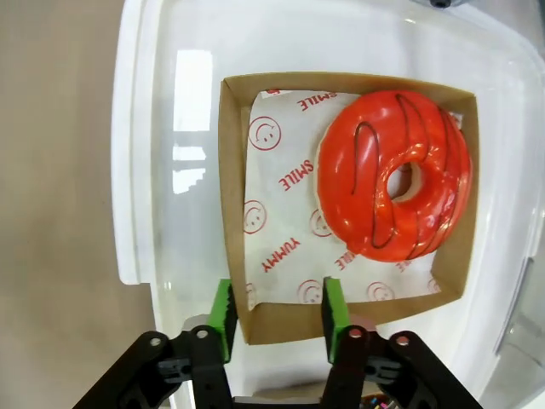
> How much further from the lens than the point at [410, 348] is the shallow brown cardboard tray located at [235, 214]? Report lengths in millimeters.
58 millimeters
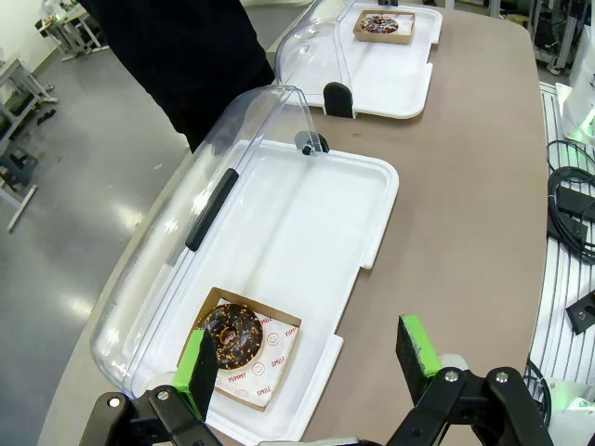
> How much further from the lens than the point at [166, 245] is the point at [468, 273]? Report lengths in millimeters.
86 millimeters
